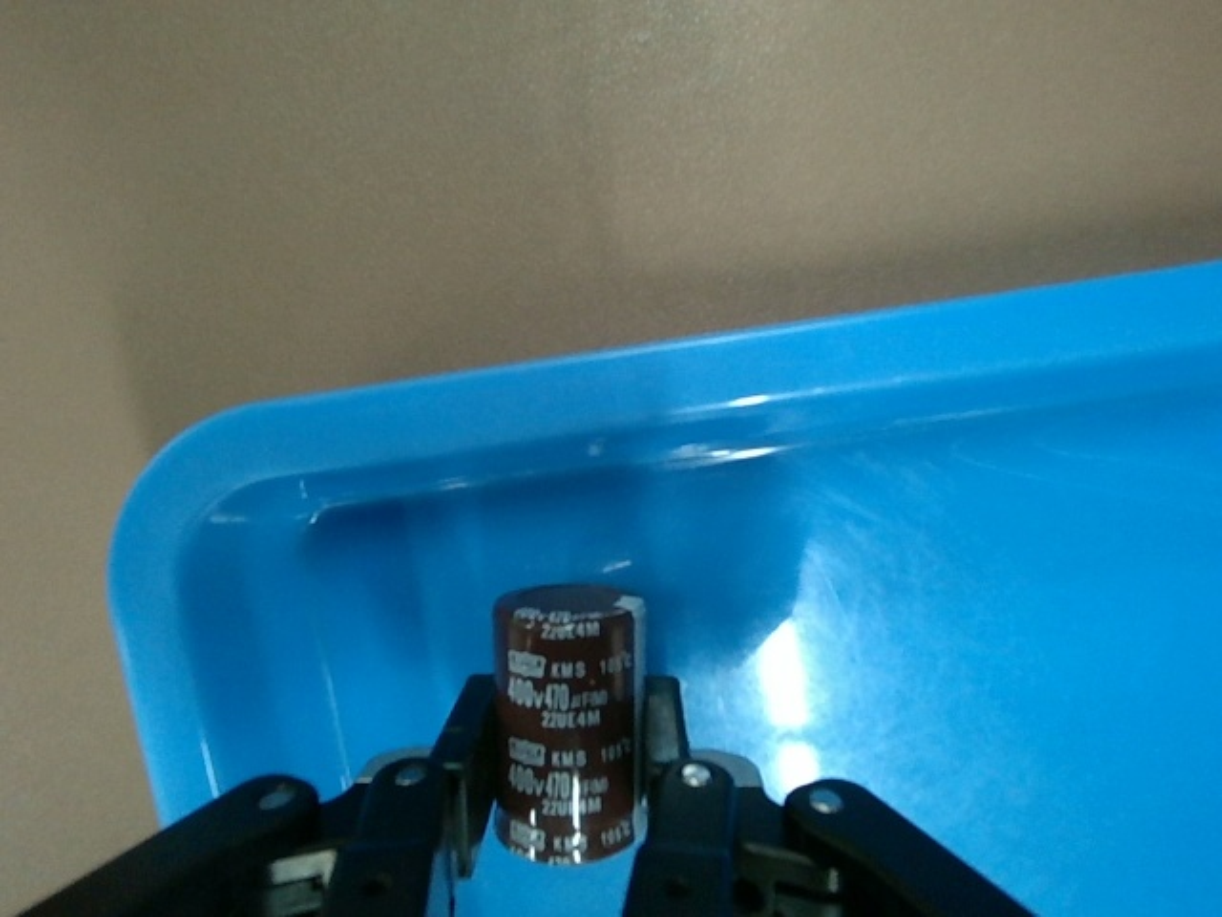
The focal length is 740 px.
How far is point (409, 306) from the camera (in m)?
0.158
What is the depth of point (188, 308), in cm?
15.9
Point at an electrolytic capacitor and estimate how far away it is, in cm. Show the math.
Position in the image: (566, 723)
Opposite edges: (501, 725), (642, 725)
Size in the image = 642 − 501 = 141 px
True size ≈ 2.6 cm
Depth = focal length × true size ÷ size in the image = 740 × 2.6 ÷ 141 = 13.6 cm
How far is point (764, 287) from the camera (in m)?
0.155
